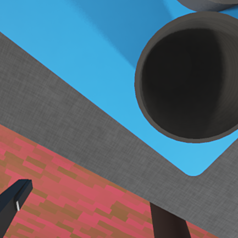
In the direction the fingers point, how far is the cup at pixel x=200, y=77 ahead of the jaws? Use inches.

Approx. 4.8 inches

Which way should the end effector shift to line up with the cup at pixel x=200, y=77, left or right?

Right

